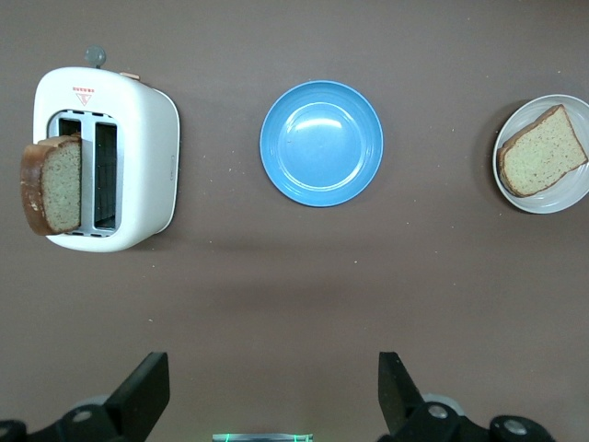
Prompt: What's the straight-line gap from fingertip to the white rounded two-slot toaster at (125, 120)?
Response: 37.0 cm

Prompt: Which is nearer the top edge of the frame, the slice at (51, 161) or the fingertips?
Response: the slice at (51, 161)

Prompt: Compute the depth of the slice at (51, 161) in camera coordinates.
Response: 37.1 cm

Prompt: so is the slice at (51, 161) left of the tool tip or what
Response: yes

